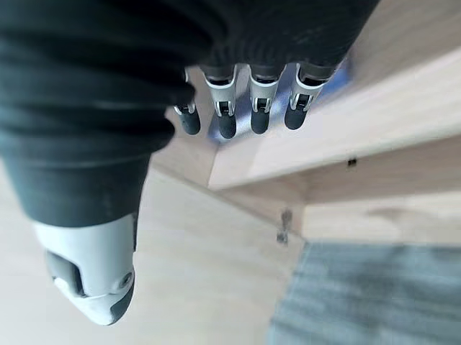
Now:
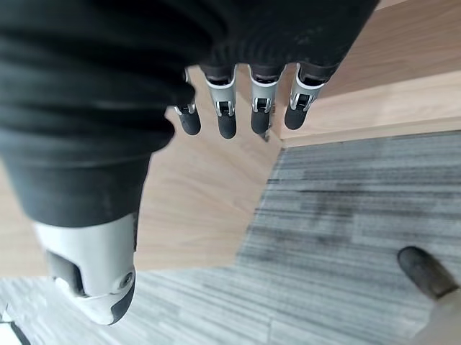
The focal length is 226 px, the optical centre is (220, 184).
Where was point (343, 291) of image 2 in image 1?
out of view
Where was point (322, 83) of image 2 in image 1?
on the gripper
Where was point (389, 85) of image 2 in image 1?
[405, 195]
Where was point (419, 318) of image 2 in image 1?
out of view
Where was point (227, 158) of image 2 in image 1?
[245, 259]
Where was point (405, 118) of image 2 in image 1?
[425, 232]
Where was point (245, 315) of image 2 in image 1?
out of view
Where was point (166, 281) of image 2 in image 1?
out of view
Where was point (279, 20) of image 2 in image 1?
on the gripper
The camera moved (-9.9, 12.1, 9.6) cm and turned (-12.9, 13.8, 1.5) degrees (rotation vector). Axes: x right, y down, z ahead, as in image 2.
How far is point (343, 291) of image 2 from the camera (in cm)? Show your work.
In image 1: out of view, so can't triangulate
Estimated depth ≈ 55.4 cm
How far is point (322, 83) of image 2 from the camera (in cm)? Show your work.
In image 1: it moves with the camera, so can't triangulate
Estimated depth ≈ 12.5 cm
